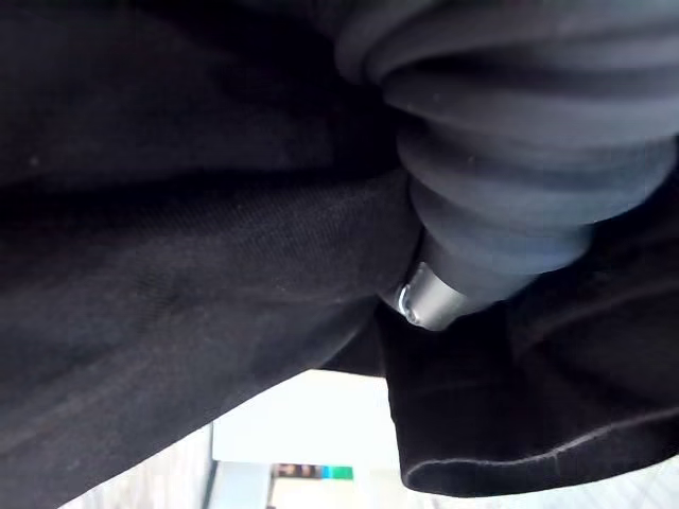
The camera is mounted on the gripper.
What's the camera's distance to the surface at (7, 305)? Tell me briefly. About 2.6 inches from the camera.
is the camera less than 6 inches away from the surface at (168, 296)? Yes
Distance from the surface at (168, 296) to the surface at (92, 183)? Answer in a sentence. They're about 1.1 inches apart.
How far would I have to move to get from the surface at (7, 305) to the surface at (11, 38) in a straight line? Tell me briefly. Roughly 2.1 inches in a straight line.
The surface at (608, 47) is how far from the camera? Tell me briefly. 1.7 inches or so.
